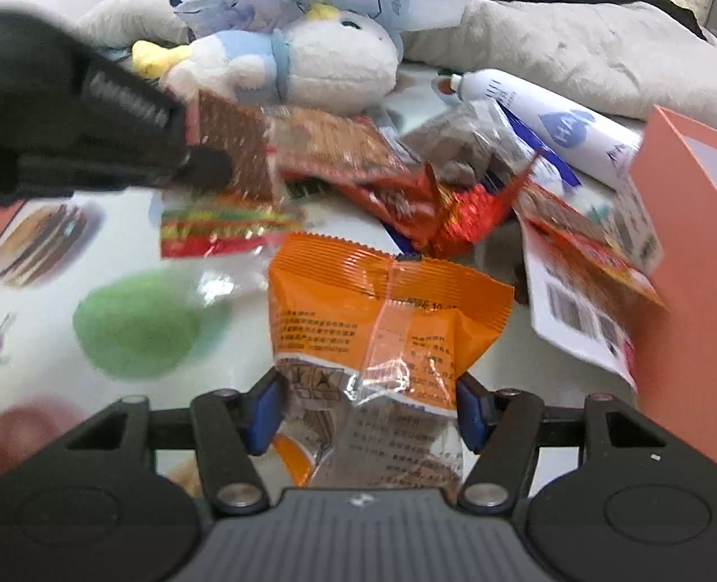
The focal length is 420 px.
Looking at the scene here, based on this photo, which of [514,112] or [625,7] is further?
[625,7]

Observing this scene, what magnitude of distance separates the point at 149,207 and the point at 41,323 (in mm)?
125

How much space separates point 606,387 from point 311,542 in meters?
0.23

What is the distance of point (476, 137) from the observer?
0.903ft

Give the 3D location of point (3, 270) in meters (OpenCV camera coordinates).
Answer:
(-0.282, -0.013, 0.245)

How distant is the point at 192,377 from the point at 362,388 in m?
0.13

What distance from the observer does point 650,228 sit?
0.728 ft

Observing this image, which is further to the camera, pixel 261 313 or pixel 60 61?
pixel 261 313

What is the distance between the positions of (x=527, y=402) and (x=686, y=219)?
0.595ft

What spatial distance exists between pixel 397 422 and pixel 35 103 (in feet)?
0.39

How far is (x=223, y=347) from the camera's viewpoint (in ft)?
0.73

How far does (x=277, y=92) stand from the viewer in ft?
1.07

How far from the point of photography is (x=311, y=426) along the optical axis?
4.58 inches

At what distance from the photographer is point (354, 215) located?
299 mm

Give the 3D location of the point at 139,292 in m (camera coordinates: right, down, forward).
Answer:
(-0.140, 0.002, 0.243)

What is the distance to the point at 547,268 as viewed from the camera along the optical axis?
0.19m

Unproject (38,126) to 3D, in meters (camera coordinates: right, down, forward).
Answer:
(-0.073, -0.036, 0.069)

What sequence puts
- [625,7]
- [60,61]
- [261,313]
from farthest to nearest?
[625,7] > [261,313] > [60,61]

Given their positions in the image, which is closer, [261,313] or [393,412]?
[393,412]

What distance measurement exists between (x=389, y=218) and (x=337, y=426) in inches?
7.67

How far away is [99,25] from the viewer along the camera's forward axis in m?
0.52

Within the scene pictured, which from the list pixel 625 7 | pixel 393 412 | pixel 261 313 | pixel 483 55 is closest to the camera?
pixel 393 412

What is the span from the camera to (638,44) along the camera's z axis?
0.44 m
